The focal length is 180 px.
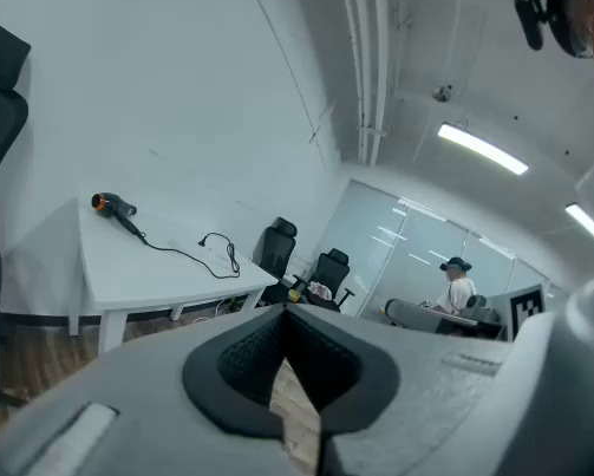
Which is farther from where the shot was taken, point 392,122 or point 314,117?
point 392,122

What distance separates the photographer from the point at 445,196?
8.214 feet

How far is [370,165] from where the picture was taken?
9.670 feet

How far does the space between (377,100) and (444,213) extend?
2127mm

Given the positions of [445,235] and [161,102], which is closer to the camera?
[161,102]

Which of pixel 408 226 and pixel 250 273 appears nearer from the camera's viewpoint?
pixel 250 273

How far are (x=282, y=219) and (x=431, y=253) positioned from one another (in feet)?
7.923

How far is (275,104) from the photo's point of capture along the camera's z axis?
112.7 cm

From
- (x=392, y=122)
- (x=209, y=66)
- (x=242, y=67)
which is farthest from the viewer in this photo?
(x=392, y=122)

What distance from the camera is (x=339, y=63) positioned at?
1.517 metres

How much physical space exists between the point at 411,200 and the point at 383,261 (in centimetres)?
114.3

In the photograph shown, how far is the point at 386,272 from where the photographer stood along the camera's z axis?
8.766 ft

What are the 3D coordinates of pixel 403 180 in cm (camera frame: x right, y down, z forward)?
(186.9, -97.4, 275.9)

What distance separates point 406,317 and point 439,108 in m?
3.083

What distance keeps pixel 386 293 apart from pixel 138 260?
299.7 cm

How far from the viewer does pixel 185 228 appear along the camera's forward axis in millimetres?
969

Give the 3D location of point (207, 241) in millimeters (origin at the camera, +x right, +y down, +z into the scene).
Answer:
(-541, 29, 1007)

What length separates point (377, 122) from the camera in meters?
1.873

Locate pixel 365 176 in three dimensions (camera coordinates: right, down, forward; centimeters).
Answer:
(123.6, -108.0, 295.9)

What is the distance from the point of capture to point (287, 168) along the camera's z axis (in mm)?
1689

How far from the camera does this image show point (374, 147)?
2.397 m

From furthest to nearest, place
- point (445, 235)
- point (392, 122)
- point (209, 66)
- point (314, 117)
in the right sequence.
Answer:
point (392, 122)
point (445, 235)
point (314, 117)
point (209, 66)

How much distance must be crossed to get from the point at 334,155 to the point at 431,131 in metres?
1.854
